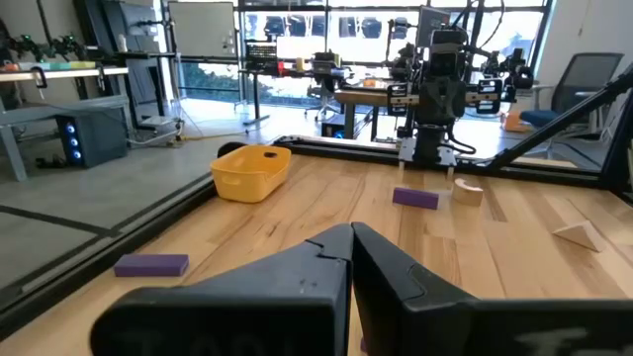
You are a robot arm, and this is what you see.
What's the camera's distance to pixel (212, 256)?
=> 40.4 cm.
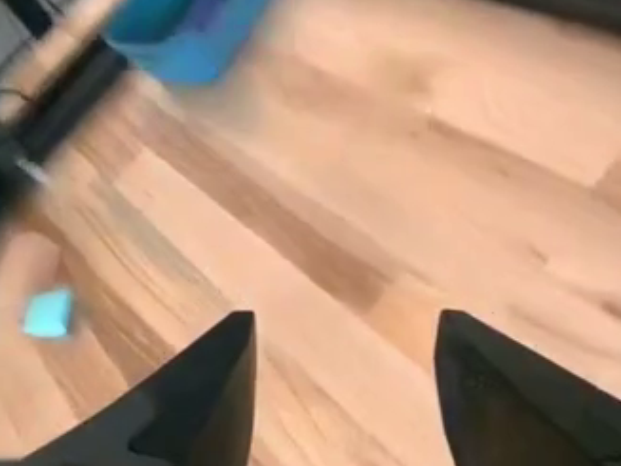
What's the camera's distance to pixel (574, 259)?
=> 32.2 cm.
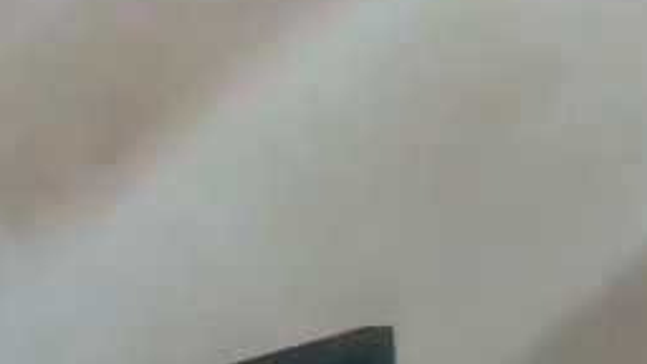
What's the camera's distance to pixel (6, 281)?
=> 19.4 cm.
